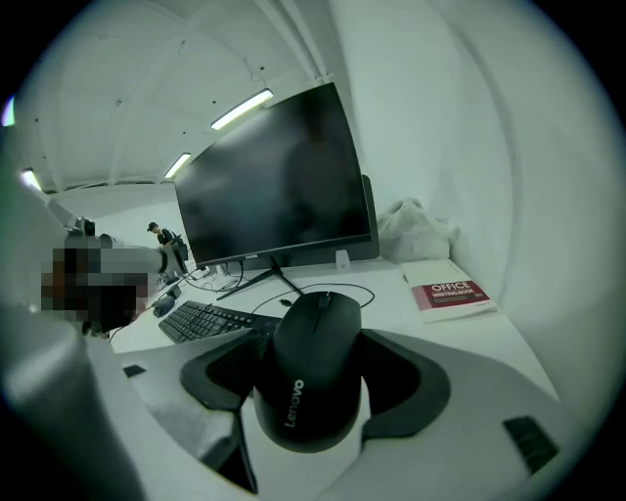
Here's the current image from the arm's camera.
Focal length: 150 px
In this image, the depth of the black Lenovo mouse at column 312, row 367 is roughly 73 mm.
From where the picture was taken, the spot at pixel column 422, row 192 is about 477 mm away.
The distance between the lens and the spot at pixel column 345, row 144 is 244 mm.
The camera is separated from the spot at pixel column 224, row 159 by 313 mm.
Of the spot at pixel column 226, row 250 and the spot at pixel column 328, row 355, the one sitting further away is the spot at pixel column 226, row 250.
